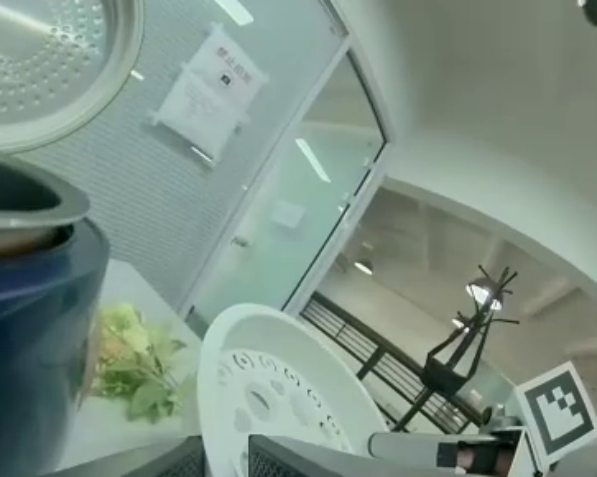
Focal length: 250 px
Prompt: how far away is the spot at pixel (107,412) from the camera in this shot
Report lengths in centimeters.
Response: 18 centimeters.

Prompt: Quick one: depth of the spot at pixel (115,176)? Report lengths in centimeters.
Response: 77 centimeters.

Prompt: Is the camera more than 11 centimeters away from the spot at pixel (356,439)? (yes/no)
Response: Yes.

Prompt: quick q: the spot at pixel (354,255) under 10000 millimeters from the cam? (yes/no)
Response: Yes.

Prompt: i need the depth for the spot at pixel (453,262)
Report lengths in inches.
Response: 178 inches.

